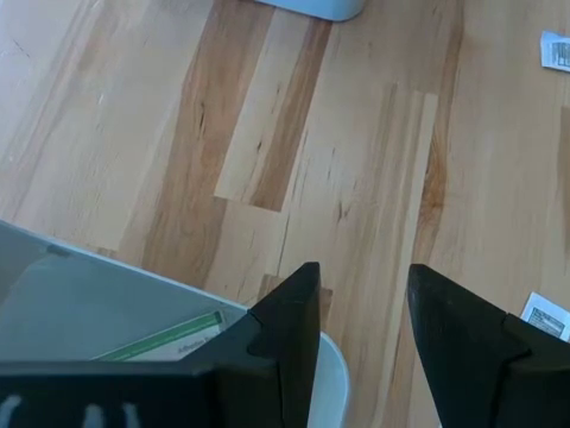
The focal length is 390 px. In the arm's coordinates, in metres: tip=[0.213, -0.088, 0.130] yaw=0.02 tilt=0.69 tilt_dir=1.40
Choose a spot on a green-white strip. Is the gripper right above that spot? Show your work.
Green-white strip: pixel (209, 320)
Going straight down, the gripper lands at: (319, 319)
Error right in the picture ≈ -0.064 m
Error up in the picture ≈ -0.002 m
Picture right, in the arm's axes = (cos(yaw), sin(yaw)) = (cos(0.02), sin(0.02)) = (1.000, 0.020)
Picture up, in the arm's axes = (-sin(yaw), cos(yaw)) = (-0.020, 1.000)
Move = error right · picture right + error up · picture up = -0.064 · (1.000, 0.020) + (-0.002) · (-0.020, 1.000) = (-0.064, -0.003) m
New position = tip + move = (0.213, -0.088) + (-0.064, -0.003) = (0.149, -0.091) m
Distance to move = √((-0.064)² + (-0.003)²) = 0.064 m
Lined up (within 0.02 m)? 0.064 ≥ 0.02, so no
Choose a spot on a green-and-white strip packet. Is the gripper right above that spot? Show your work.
Green-and-white strip packet: pixel (168, 345)
Going straight down, the gripper lands at: (319, 319)
Error right in the picture ≈ -0.086 m
Error up in the picture ≈ -0.015 m
Picture right, in the arm's axes = (cos(yaw), sin(yaw)) = (cos(0.02), sin(0.02)) = (1.000, 0.020)
Picture up, in the arm's axes = (-sin(yaw), cos(yaw)) = (-0.020, 1.000)
Move = error right · picture right + error up · picture up = -0.086 · (1.000, 0.020) + (-0.015) · (-0.020, 1.000) = (-0.086, -0.017) m
New position = tip + move = (0.213, -0.088) + (-0.086, -0.017) = (0.127, -0.105) m
Distance to move = √((-0.086)² + (-0.017)²) = 0.088 m
Lined up (within 0.02 m)? 0.088 ≥ 0.02, so no
